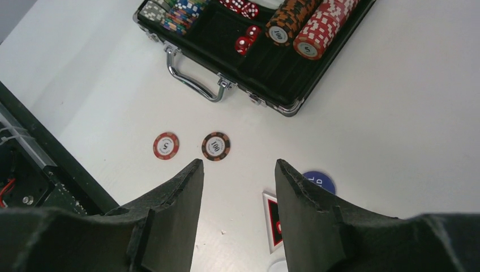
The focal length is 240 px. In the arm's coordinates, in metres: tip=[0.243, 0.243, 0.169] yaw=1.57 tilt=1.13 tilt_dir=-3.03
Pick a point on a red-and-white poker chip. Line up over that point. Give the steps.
Red-and-white poker chip: at (165, 143)
Spot straight below the gripper: (272, 178)
Gap right in the image: about -0.153 m
Gap up in the image: about 0.053 m
Image right, in the arm's axes = (cos(yaw), sin(yaw)) = (cos(1.57), sin(1.57)) = (0.001, 1.000)
Image up, in the arm's axes = (-sin(yaw), cos(yaw)) = (-1.000, 0.001)
Move = gap right * image right + gap up * image up = -0.153 * (0.001, 1.000) + 0.053 * (-1.000, 0.001) = (-0.053, -0.153) m
Target = tip + move = (0.243, 0.243) + (-0.053, -0.153) = (0.190, 0.090) m
Length of the move = sqrt((-0.053)^2 + (-0.153)^2) = 0.162 m
Lined up to begin with (within 0.02 m)? 0.162 >= 0.02, so no
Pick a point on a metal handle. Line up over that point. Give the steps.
Metal handle: at (172, 50)
Spot straight below the gripper: (272, 178)
Gap right in the image: about -0.136 m
Gap up in the image: about 0.183 m
Image right, in the arm's axes = (cos(yaw), sin(yaw)) = (cos(1.57), sin(1.57)) = (0.001, 1.000)
Image up, in the arm's axes = (-sin(yaw), cos(yaw)) = (-1.000, 0.001)
Move = gap right * image right + gap up * image up = -0.136 * (0.001, 1.000) + 0.183 * (-1.000, 0.001) = (-0.183, -0.136) m
Target = tip + move = (0.243, 0.243) + (-0.183, -0.136) = (0.060, 0.107) m
Length of the move = sqrt((-0.183)^2 + (-0.136)^2) = 0.228 m
Lined up to begin with (within 0.02 m)? 0.228 >= 0.02, so no
